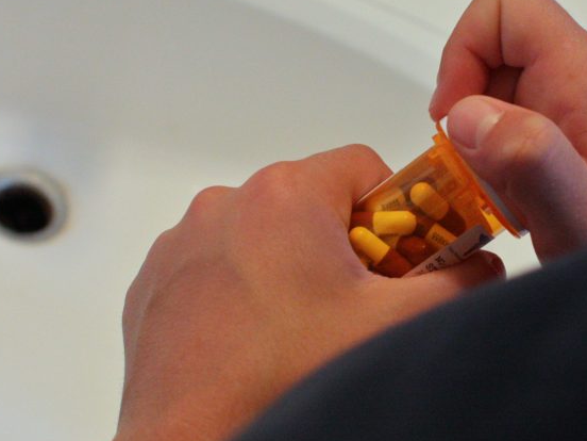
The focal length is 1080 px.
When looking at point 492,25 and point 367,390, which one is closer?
point 367,390

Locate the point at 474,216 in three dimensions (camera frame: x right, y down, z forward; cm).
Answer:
(6, 0, 36)

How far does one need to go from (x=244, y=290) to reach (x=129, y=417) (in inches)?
2.1

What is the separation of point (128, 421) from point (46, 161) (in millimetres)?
341

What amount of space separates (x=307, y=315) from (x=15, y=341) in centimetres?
28

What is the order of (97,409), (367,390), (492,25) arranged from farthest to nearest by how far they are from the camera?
(97,409) > (492,25) > (367,390)

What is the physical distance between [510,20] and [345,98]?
0.20 m

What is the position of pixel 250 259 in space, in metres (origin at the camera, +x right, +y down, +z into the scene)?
(-0.01, 0.01, 0.37)

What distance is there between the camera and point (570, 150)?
1.08 feet

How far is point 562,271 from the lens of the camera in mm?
202

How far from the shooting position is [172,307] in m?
0.38

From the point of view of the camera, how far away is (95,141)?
2.20 feet

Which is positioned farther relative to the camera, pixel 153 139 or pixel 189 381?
pixel 153 139

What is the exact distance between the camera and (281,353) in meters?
0.35

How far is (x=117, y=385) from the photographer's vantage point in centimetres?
59

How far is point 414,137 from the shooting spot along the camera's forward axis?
1.93 ft

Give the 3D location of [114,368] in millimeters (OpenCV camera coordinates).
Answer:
(-92, 77, 592)

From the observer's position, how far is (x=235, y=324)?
0.36 meters

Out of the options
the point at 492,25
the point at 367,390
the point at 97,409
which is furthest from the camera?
the point at 97,409

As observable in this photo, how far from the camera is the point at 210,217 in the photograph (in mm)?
403

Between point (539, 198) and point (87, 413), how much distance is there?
12.3 inches

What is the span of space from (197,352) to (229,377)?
0.02 meters

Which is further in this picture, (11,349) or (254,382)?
(11,349)
